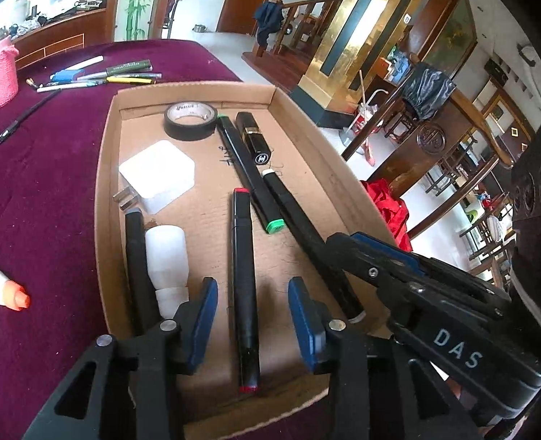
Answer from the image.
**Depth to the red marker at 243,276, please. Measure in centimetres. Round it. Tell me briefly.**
Roughly 14 cm from the viewpoint.

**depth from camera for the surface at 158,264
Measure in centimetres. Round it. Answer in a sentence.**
It's 12 cm away.

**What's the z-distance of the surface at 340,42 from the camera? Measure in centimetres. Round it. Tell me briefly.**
Roughly 141 cm from the viewpoint.

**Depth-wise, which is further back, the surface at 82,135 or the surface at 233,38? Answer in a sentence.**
I think the surface at 233,38.

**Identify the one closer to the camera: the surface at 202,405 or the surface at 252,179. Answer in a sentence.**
That's the surface at 202,405.

